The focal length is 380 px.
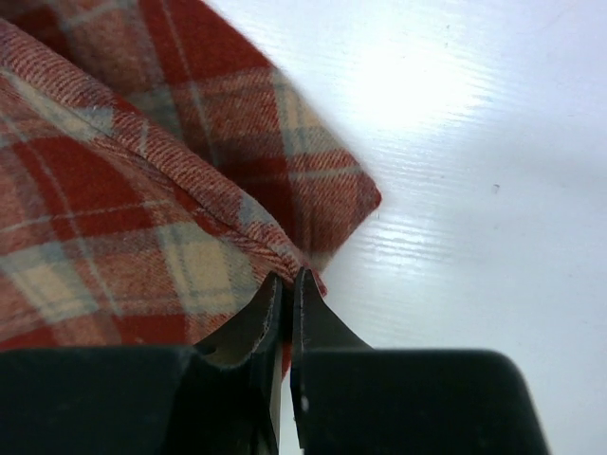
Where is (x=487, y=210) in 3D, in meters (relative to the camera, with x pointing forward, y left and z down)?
(0.195, -0.098, -0.009)

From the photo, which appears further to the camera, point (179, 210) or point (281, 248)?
point (179, 210)

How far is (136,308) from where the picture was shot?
0.194 metres

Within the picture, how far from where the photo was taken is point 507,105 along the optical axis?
18.1cm

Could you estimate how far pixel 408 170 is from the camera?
7.46 inches

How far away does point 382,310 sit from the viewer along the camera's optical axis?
211mm

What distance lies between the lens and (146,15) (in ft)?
0.530

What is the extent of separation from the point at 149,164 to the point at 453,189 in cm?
14.7

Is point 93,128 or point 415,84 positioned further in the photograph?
point 415,84

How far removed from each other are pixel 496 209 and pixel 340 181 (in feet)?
0.285

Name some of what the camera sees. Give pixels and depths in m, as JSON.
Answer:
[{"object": "plaid skirt", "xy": [134, 218], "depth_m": 0.183}]

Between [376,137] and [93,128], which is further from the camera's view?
[376,137]

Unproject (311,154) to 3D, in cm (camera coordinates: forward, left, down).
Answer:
(17.8, -0.4, -3.6)

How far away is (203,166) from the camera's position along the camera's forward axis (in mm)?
145

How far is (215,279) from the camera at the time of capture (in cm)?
18.6

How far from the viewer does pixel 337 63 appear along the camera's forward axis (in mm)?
176

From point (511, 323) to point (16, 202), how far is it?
0.907 ft

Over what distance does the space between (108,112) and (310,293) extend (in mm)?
102
